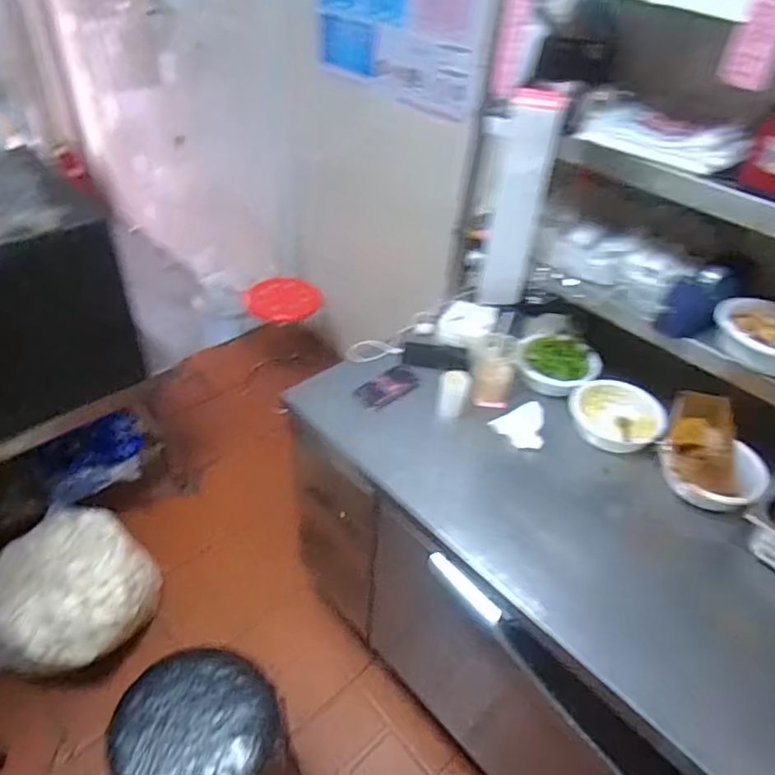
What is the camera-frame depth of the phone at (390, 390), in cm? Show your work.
Opposite edges: (361, 403), (414, 372)
Actual size across the line of sight: about 12.5 cm
Size in the image = sqrt((414 - 361)^2 + (403 - 372)^2) = 61 px
Focal length: about 580 px
Depth = focal length * actual size / size in the image = 580 * 12.5 / 61 = 118.9 cm
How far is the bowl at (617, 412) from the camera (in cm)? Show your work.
Opposite edges: (568, 412), (667, 412)
Actual size across the line of sight: about 19.5 cm
Size in the image = 667 - 568 = 99 px
Depth = focal length * actual size / size in the image = 580 * 19.5 / 99 = 114.2 cm
